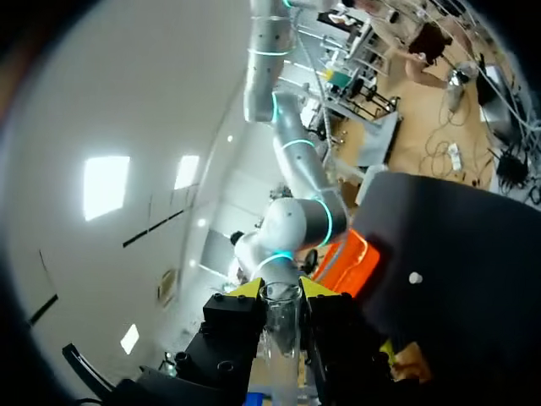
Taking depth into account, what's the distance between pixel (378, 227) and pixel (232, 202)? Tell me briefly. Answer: About 5.15 m apart.
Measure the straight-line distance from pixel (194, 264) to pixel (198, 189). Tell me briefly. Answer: Approximately 2.87 m.
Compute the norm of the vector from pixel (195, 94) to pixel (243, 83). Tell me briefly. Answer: It comes to 1.56 m.
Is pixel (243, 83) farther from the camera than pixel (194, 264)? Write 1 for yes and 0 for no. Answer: 0
